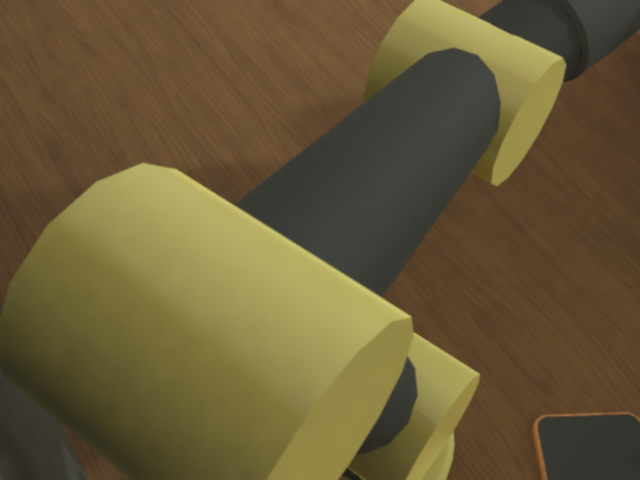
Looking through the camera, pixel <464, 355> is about 602 millimetres away.
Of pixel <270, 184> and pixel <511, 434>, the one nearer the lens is pixel <270, 184>.
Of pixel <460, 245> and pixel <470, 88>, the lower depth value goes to pixel <470, 88>.
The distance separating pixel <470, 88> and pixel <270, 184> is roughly 177 millimetres.
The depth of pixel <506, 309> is 623 millimetres.
